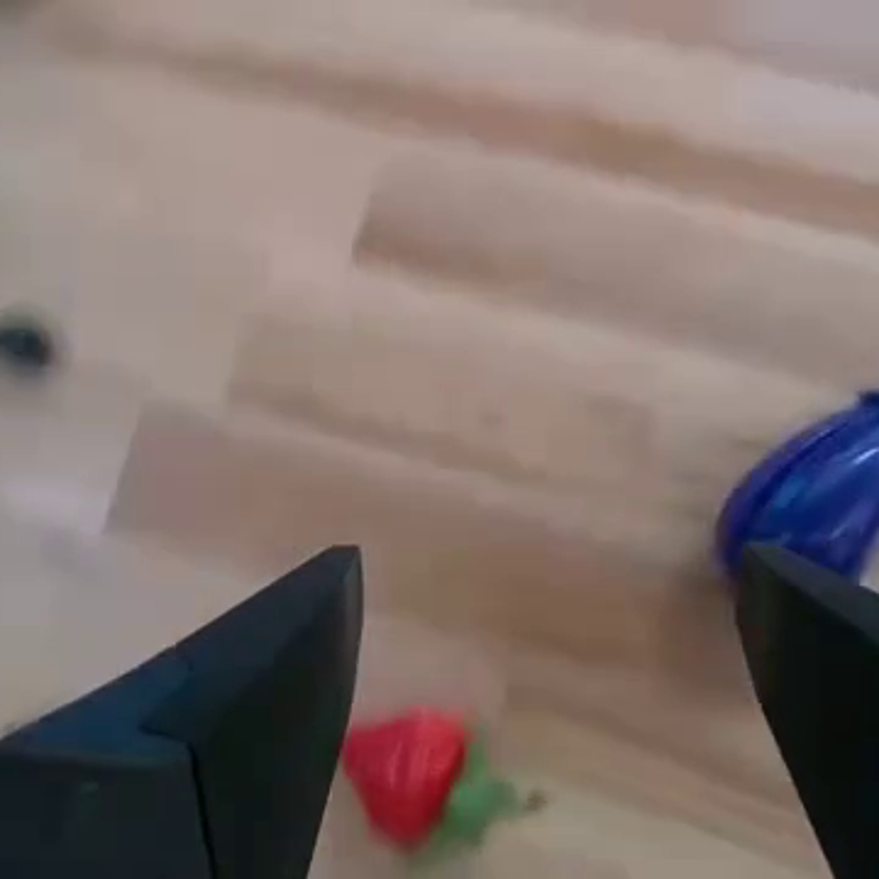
To close the gap between the eggplant and the red strawberry at [416, 780] by moving only the eggplant, which way should the arm slide it in the image, left or right?
Left

Treated as a south-up map, would the red strawberry at [416, 780] lie to the north of the eggplant?
Yes

If this photo were flipped vertically, which side would the eggplant be on, right or left?
Right

Pulling a blind down over this picture from the top, which disappears first: the red strawberry at [416, 780] or the eggplant?
The eggplant

